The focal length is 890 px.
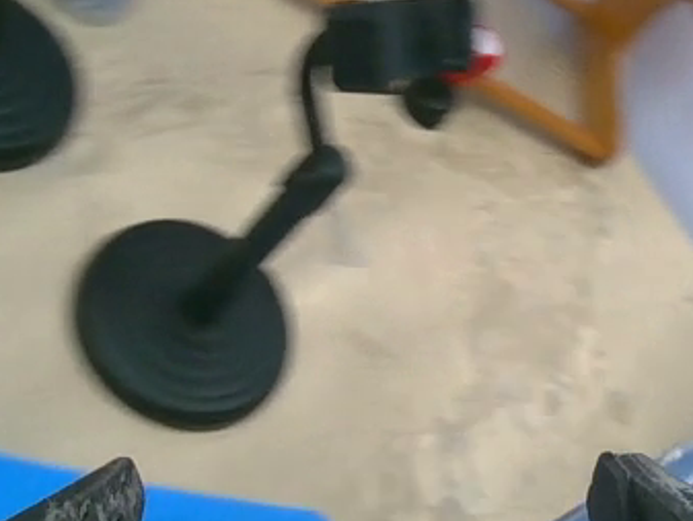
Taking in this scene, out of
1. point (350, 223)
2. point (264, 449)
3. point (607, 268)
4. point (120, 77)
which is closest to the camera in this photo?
point (264, 449)

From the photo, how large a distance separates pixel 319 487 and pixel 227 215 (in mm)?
160

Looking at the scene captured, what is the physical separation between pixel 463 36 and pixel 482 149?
339 millimetres

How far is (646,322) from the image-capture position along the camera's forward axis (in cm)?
66.8

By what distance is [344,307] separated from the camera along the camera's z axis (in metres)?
0.518

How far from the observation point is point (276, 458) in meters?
0.446

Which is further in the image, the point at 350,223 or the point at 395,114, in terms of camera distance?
the point at 395,114

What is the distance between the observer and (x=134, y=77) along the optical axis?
52.1 cm

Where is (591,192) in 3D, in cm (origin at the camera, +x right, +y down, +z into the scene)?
(20.1, -5.5, 71.2)

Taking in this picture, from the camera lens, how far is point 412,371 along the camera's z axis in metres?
0.520

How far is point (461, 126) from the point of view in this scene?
661 mm

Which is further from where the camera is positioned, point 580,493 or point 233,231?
point 580,493

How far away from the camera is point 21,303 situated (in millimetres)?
420

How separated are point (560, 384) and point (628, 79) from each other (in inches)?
14.09

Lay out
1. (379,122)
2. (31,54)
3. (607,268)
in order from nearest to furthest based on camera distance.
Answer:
(31,54) < (379,122) < (607,268)

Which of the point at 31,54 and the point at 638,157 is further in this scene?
the point at 638,157

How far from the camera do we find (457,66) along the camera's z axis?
1.090 ft

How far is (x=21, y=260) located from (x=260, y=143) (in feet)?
0.555

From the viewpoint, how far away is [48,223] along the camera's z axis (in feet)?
1.467

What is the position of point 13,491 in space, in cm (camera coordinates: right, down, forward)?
(-13.5, 9.4, 36.8)

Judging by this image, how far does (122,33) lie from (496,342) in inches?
11.52

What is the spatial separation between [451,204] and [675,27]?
31.2 centimetres

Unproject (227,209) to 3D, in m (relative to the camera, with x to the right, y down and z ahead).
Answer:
(-0.066, -0.028, 0.509)
